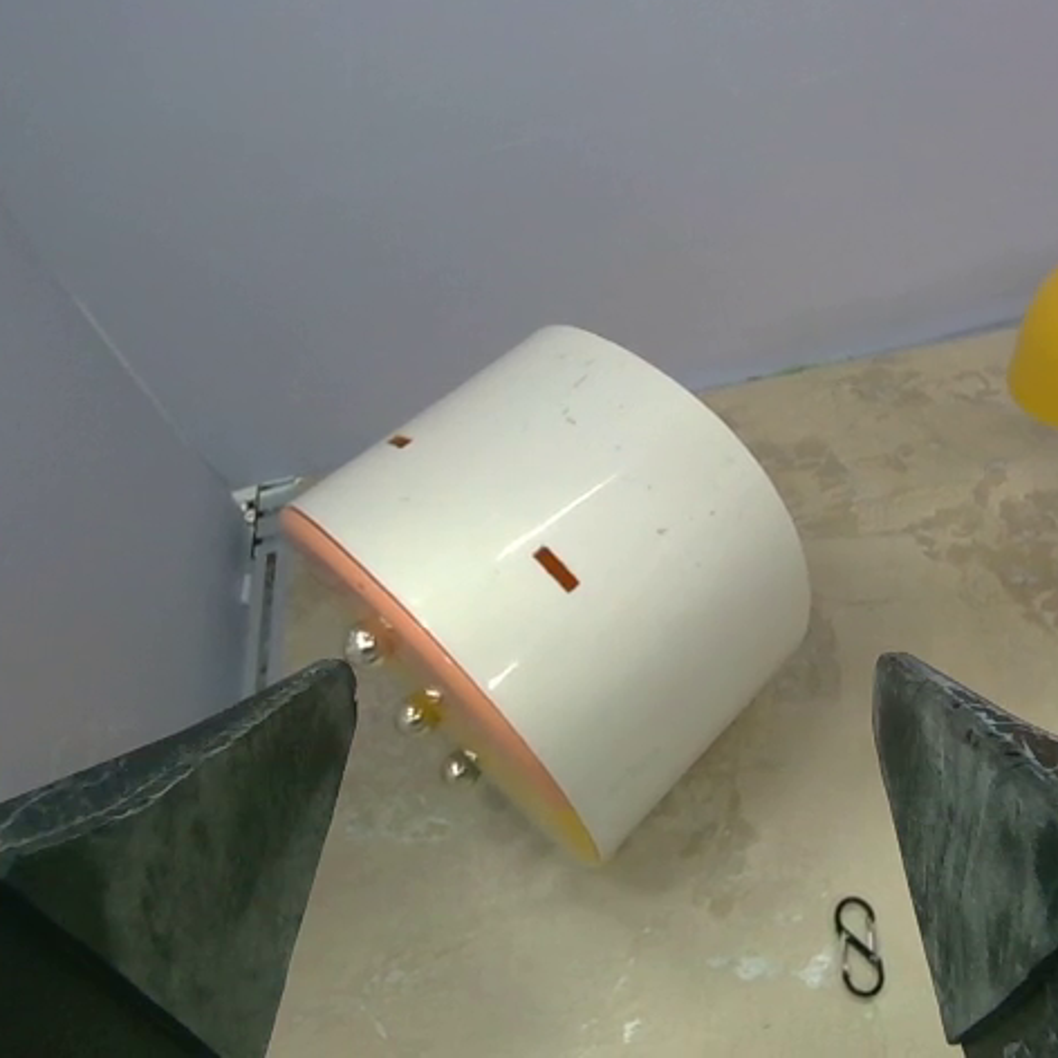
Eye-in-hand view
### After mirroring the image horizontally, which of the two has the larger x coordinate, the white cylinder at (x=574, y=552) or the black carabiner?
The white cylinder.

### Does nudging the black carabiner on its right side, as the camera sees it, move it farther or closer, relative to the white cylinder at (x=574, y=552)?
Closer.

